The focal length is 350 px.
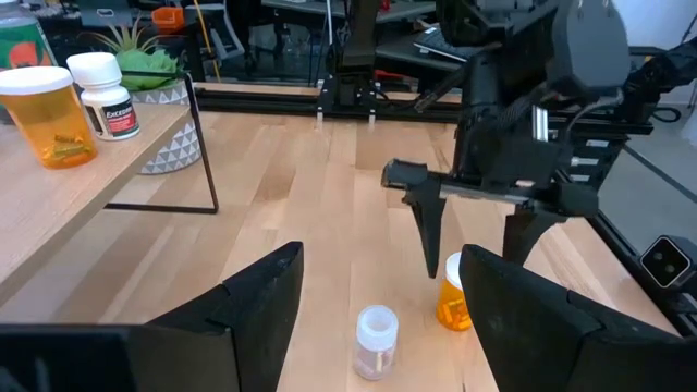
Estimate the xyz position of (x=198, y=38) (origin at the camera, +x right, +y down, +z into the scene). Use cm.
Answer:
(-102.3, -108.1, 234.3)

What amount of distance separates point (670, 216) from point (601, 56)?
2.581 metres

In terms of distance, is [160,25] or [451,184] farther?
[160,25]

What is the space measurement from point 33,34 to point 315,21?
90.8cm

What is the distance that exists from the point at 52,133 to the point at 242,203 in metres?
0.252

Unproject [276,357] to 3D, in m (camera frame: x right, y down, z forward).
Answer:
(-0.018, 0.038, 0.084)

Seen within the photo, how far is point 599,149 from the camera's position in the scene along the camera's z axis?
29.94 inches

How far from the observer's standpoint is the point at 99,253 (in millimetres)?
405

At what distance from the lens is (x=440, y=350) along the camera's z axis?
0.330 meters

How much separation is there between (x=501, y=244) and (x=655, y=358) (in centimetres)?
43.7

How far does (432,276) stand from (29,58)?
1.292 feet

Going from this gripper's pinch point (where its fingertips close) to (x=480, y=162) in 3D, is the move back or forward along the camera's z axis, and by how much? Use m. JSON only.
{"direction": "forward", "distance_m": 0.178}

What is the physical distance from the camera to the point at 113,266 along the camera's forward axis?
1.283 ft

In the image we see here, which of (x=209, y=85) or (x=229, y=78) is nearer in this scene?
(x=209, y=85)

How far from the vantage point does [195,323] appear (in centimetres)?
6.0

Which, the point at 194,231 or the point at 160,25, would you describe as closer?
the point at 194,231

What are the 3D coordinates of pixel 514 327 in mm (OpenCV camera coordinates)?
(35, 27, 75)

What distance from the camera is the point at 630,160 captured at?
2.723 m

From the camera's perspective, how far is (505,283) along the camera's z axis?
7.8cm

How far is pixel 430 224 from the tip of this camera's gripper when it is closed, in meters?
0.212

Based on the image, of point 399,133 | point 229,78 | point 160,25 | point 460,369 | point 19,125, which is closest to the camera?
point 19,125

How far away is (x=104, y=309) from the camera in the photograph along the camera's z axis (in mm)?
345

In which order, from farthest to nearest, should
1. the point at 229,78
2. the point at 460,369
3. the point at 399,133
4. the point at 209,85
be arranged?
the point at 229,78 > the point at 209,85 > the point at 399,133 > the point at 460,369

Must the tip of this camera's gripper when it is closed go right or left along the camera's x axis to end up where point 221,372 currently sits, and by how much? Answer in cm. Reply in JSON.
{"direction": "left", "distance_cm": 3.2}

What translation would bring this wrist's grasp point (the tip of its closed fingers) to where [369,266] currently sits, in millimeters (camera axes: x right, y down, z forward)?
(11, 58, 302)

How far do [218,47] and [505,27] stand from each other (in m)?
2.818

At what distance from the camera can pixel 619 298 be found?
0.381 metres
